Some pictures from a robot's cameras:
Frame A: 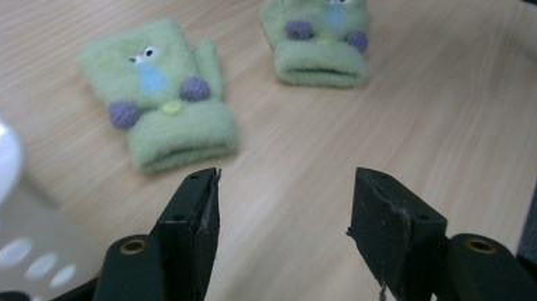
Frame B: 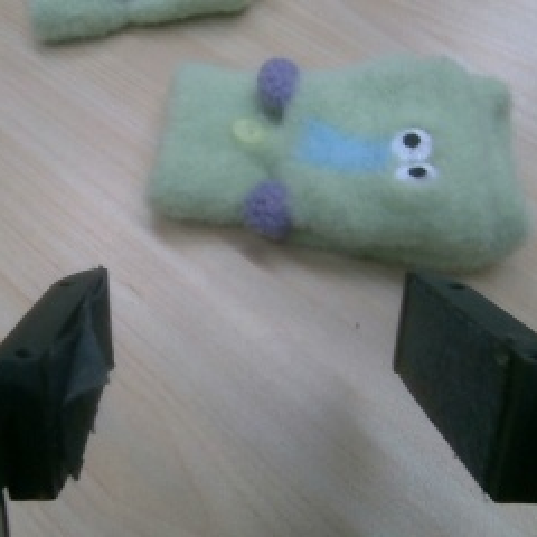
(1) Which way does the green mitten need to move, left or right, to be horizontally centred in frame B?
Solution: left
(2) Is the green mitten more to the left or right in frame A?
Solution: left
